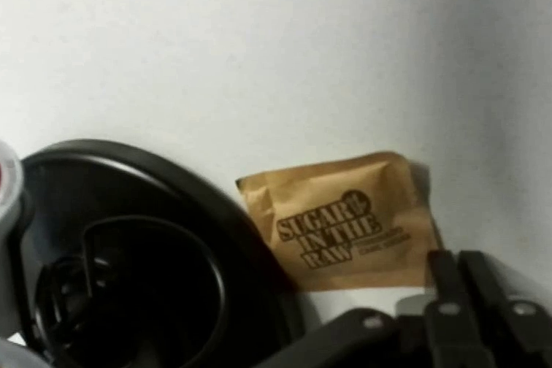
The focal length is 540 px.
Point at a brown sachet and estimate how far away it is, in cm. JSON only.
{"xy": [338, 219], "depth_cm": 17.4}
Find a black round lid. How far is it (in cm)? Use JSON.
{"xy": [148, 274], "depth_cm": 17.2}
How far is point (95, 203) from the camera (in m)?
0.19
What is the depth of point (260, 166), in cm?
18.0
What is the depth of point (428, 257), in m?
0.16
